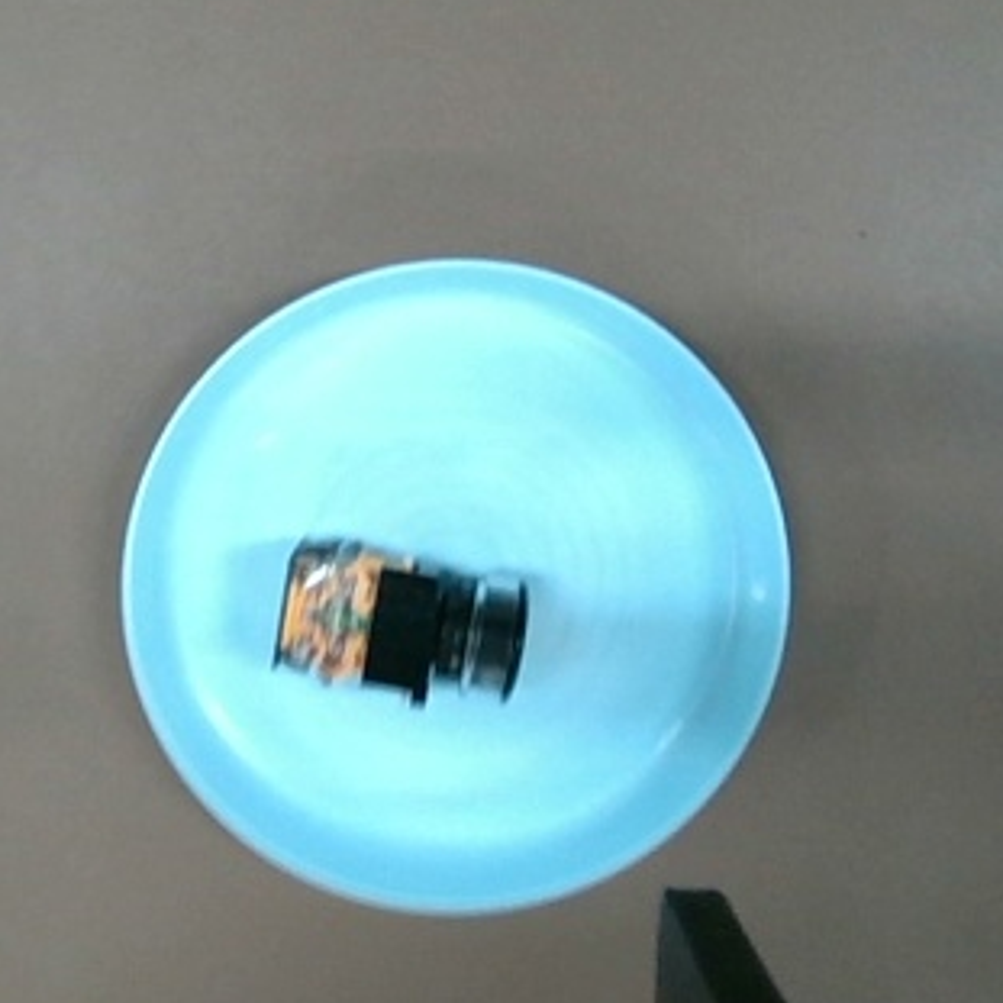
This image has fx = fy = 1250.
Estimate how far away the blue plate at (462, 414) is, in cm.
35.0
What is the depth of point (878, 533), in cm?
36.5
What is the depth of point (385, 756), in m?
0.371
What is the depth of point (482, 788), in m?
0.372
